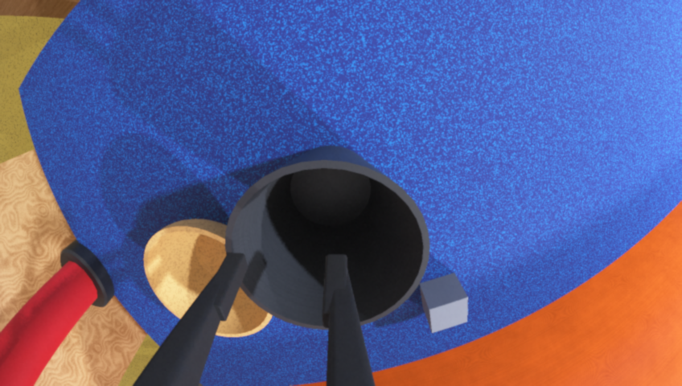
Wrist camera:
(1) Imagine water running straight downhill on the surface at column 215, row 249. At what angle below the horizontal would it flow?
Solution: 0 deg.
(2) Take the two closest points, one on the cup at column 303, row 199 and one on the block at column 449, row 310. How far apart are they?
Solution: 8.3 cm.
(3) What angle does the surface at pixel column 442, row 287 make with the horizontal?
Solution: 90 deg.
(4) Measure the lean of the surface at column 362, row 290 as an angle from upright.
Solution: 9 deg.
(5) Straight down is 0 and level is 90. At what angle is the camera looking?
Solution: 22 deg.
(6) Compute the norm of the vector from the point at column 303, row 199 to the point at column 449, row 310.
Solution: 15.0 cm.
